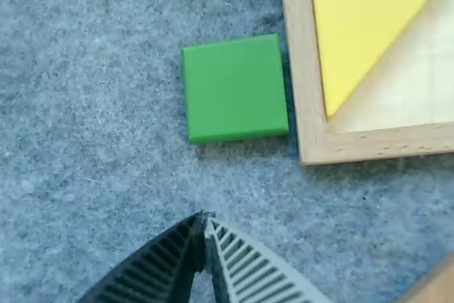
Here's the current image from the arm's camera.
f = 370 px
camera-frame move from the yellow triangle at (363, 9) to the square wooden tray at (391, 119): 0.010m to the right, 0.036m down and 0.003m forward
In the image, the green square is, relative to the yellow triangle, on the left.
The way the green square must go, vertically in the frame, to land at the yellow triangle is up.
